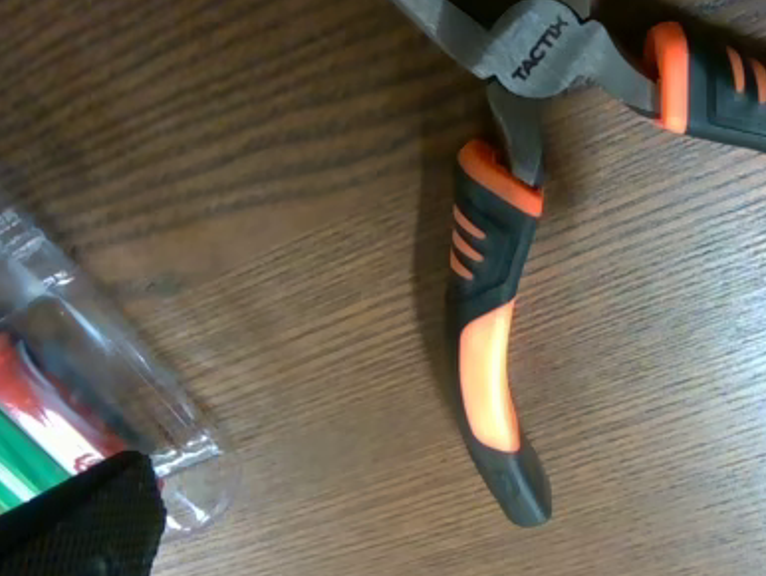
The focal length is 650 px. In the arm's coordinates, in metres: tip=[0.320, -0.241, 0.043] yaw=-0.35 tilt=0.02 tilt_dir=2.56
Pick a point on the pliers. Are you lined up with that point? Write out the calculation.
Pliers: pixel (520, 193)
Spot straight below the gripper: (470, 353)
Offset right in the picture ≈ 0.009 m
Offset up in the picture ≈ 0.034 m
Picture right, in the arm's axes = (cos(yaw), sin(yaw)) = (cos(-0.35), sin(-0.35)) = (0.939, -0.343)
Picture up, in the arm's axes = (-sin(yaw), cos(yaw)) = (0.343, 0.939)
Move = offset right · picture right + offset up · picture up = 0.009 · (0.939, -0.343) + 0.034 · (0.343, 0.939) = (0.020, 0.029) m
Goal = tip + move = (0.320, -0.241) + (0.020, 0.029) = (0.340, -0.212) m
Distance to move = √(0.020² + 0.029²) = 0.035 m
Lined up (within 0.02 m)? 0.035 ≥ 0.02, so no
